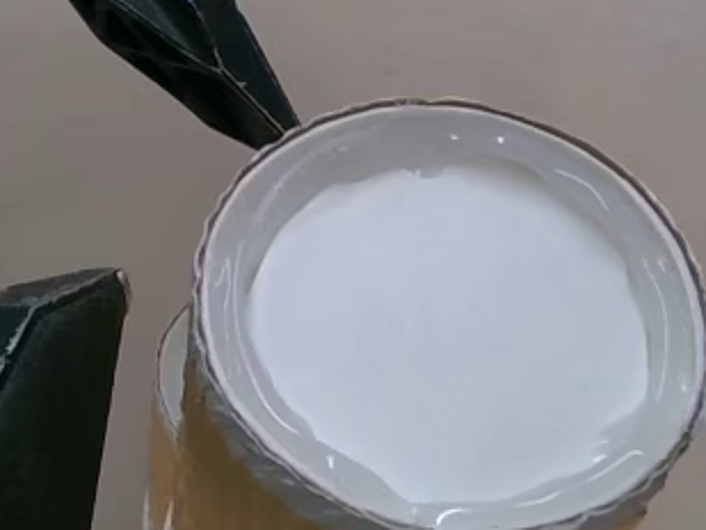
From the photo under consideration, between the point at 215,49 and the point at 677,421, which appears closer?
the point at 677,421

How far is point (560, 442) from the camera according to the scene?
8.1 cm

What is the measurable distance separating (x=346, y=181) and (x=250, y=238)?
0.013 meters

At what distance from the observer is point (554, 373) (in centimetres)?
8.5

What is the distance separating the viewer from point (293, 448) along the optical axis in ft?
0.259

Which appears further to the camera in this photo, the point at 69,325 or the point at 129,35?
the point at 129,35

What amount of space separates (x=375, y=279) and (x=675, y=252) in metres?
0.030

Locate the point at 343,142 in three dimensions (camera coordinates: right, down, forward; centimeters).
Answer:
(-0.1, -1.3, 9.9)

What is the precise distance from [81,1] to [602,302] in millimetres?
94

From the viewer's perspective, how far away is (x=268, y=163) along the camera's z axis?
9.8cm

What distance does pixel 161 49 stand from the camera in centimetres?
13.3

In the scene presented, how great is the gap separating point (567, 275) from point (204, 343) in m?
0.036

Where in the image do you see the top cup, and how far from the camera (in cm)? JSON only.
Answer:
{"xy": [442, 309], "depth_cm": 9.0}

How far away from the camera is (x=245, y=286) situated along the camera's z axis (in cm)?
9.1

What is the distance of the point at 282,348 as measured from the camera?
0.283ft

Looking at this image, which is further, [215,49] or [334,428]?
[215,49]

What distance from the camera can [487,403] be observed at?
0.084 m

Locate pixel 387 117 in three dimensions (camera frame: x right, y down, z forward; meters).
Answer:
(0.004, -0.016, 0.101)
